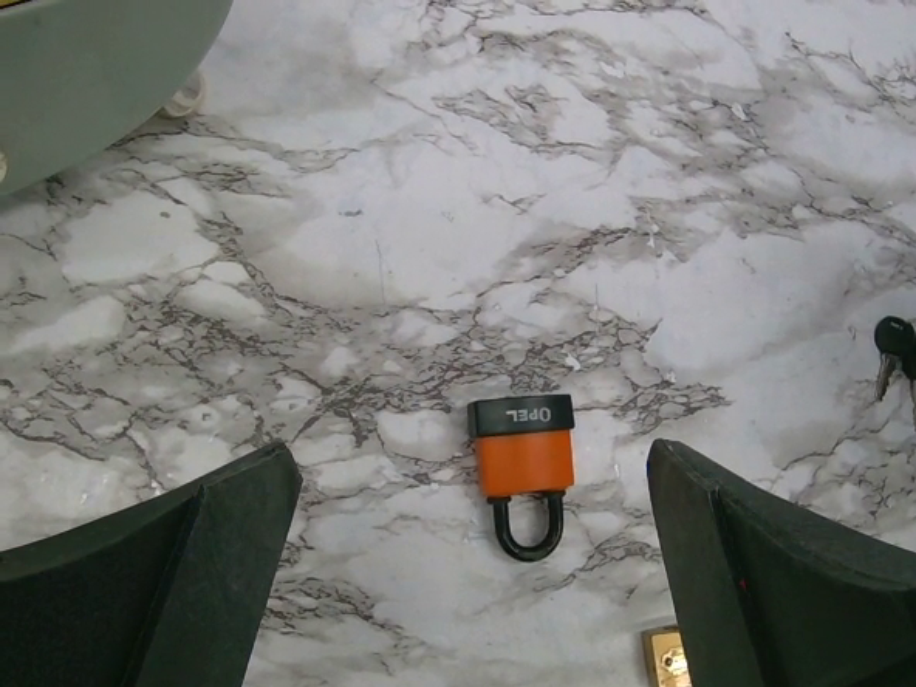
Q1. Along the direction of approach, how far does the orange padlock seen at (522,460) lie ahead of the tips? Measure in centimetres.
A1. 5.9 cm

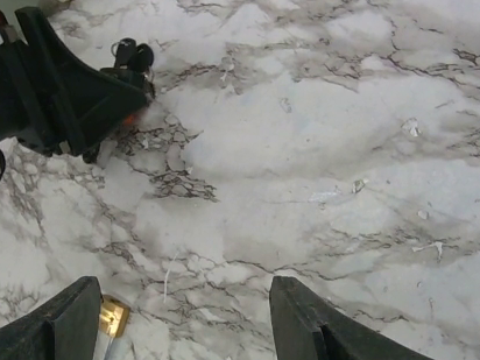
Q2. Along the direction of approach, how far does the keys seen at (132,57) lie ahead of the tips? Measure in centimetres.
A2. 27.3 cm

